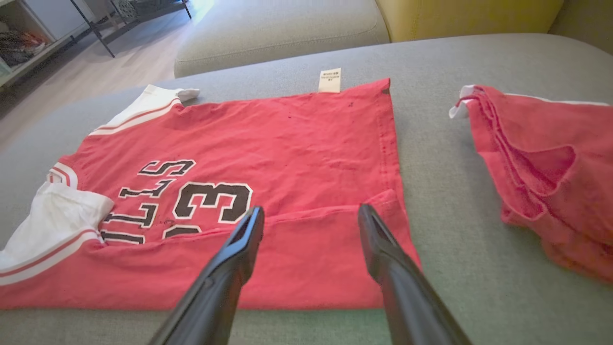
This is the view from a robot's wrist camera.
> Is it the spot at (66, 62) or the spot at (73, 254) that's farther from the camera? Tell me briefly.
I think the spot at (66, 62).
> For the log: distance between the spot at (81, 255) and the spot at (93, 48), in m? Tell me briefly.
My estimate is 2.7 m.
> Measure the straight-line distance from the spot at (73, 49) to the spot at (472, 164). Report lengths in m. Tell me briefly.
Straight line: 3.2 m.
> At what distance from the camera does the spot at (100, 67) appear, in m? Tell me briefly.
I'd say 1.6 m.
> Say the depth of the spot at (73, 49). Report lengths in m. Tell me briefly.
Around 2.1 m.
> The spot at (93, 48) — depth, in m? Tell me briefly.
Approximately 2.0 m.
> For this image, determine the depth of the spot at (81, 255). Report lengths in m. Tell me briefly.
0.2 m, roughly.
